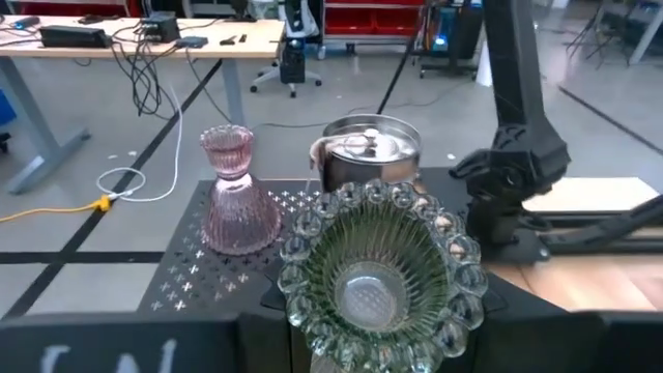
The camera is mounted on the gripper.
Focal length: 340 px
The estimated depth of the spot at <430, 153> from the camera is 2.39 meters.
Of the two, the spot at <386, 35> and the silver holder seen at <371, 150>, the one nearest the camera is the silver holder seen at <371, 150>.
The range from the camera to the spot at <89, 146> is 2.29 meters.
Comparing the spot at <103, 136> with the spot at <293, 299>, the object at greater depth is the spot at <103, 136>.
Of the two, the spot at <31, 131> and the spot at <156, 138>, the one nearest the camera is the spot at <31, 131>.
